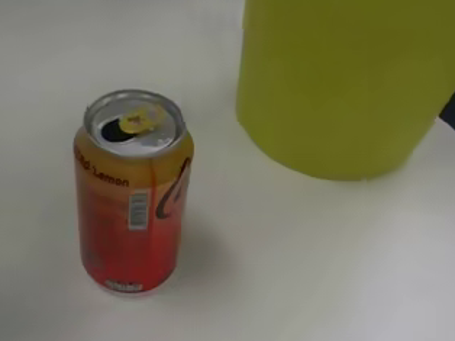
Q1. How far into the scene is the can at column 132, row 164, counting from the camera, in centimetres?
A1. Around 29.1 centimetres

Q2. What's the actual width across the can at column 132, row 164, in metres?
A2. Around 0.061 metres

